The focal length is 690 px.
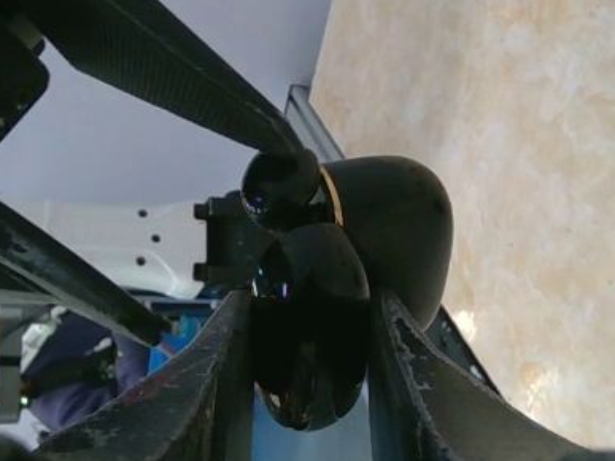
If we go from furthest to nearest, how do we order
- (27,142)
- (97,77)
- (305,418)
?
(27,142)
(97,77)
(305,418)

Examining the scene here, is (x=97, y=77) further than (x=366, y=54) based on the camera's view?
No

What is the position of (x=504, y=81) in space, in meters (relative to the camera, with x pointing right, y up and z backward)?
(0.123, 0.092, -0.420)

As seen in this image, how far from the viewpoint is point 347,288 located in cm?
12.4

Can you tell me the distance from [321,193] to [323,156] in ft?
1.90

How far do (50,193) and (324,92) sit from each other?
351mm

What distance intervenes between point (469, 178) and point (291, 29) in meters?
0.41

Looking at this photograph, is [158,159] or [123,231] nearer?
[123,231]

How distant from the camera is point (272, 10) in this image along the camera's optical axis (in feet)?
2.52

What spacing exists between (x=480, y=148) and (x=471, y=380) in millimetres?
366

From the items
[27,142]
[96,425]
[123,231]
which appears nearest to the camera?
[96,425]

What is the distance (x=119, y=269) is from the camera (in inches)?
19.48

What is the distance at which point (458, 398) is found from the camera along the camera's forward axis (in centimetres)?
8.8

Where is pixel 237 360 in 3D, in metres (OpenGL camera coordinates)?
(-0.010, -0.019, -0.103)

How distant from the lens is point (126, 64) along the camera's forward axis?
137 mm

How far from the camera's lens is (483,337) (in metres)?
0.43

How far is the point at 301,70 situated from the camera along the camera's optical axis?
2.688ft

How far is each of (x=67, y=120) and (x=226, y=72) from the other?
0.71 metres

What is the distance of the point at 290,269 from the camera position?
0.409ft

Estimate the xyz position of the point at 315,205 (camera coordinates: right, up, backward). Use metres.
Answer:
(0.002, 0.005, -0.135)

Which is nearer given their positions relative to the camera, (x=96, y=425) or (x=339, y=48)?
(x=96, y=425)

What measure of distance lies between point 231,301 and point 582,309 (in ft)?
0.88

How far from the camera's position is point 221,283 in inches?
19.98
